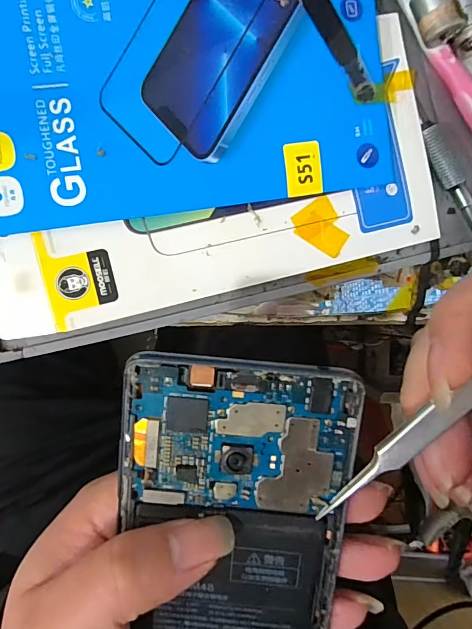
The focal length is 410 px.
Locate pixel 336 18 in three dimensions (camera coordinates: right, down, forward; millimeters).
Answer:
(48, -144, 198)

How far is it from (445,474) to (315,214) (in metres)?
0.13

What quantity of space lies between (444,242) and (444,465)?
0.14 metres

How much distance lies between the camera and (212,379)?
130 mm

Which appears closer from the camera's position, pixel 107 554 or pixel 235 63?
pixel 107 554

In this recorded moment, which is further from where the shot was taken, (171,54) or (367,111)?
(367,111)

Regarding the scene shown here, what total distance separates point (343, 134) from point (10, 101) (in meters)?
0.16

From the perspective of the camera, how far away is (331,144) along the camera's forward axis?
204mm

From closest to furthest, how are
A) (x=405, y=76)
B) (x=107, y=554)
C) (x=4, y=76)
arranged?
(x=107, y=554), (x=4, y=76), (x=405, y=76)

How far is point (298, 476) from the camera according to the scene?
0.14 meters

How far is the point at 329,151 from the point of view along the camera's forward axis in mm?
204

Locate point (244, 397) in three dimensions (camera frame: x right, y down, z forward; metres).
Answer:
(0.002, 0.026, 0.132)

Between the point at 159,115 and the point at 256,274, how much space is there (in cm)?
8.8

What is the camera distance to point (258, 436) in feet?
0.44

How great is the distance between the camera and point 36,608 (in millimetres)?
126

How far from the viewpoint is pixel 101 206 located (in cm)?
18.2

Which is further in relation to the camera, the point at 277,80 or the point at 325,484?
the point at 277,80

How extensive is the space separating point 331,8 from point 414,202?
104 millimetres

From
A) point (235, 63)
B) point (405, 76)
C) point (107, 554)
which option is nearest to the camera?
point (107, 554)

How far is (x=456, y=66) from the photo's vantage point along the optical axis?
0.23 metres

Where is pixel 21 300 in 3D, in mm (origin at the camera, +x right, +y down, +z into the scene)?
(-99, -7, 179)

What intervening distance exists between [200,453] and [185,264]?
0.09m

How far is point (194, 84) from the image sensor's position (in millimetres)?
186
